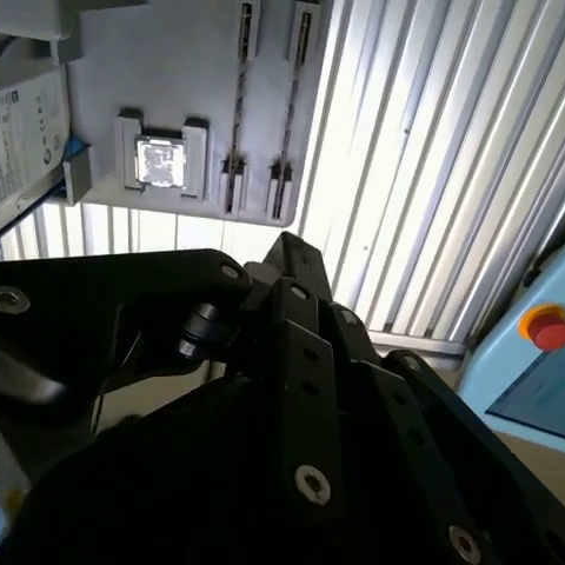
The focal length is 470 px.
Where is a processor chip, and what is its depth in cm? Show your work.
Pixel: (160, 158)
Endpoints: (136, 161), (184, 163)
Apparent size = √((184 − 136)² + (163 − 161)²) = 48 px
Actual size ≈ 3.4 cm
Depth = focal length × actual size / apparent size = 470 × 3.4 / 48 = 33.3 cm
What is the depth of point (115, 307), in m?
0.085
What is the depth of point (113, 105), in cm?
32.4
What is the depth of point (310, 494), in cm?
6.1
